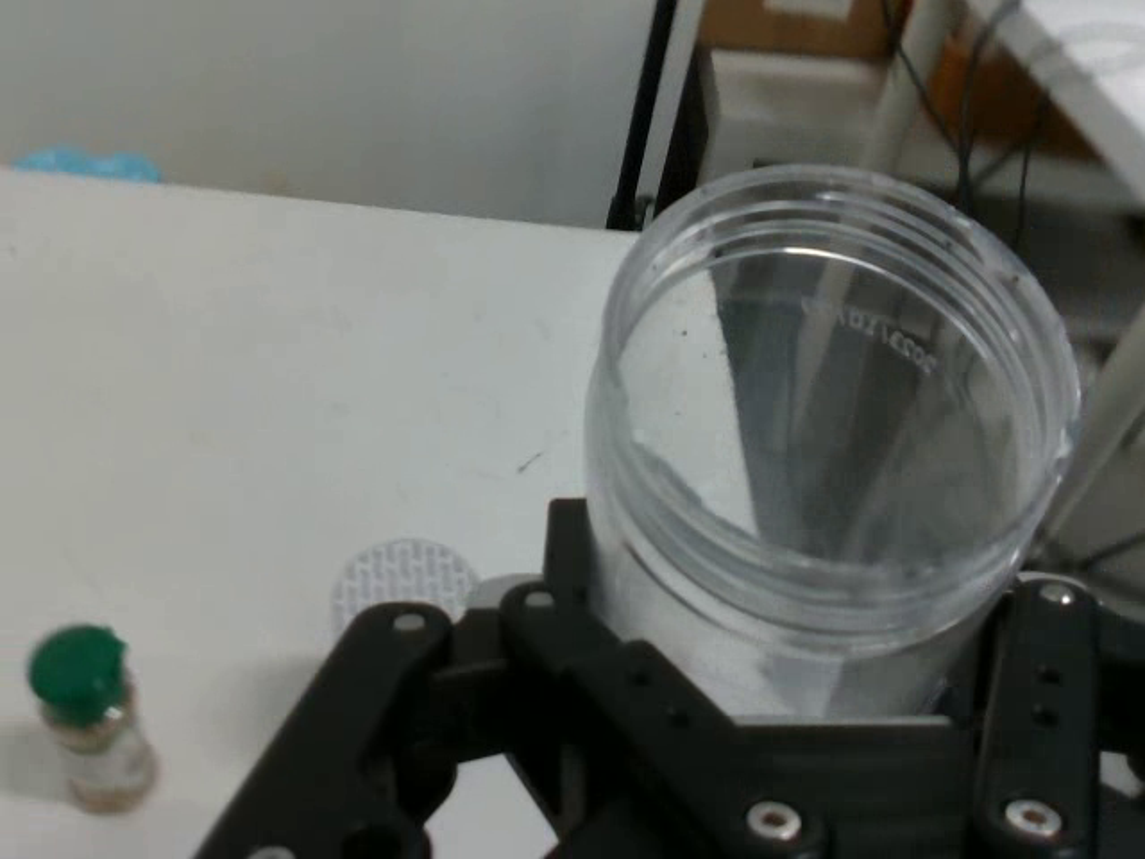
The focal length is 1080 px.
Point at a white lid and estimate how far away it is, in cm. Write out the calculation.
Location: (407, 586)
Endpoints: (334, 592), (473, 570)
Apparent span = sqrt((473 - 334)^2 + (592 - 570)^2) = 141 px
Real span ≈ 5.9 cm
Distance = focal length * real span / apparent span = 1080 * 5.9 / 141 = 45.2 cm
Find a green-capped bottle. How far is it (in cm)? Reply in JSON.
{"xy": [92, 713], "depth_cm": 44.3}
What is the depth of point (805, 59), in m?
1.31
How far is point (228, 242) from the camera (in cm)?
79.2
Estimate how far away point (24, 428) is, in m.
0.65
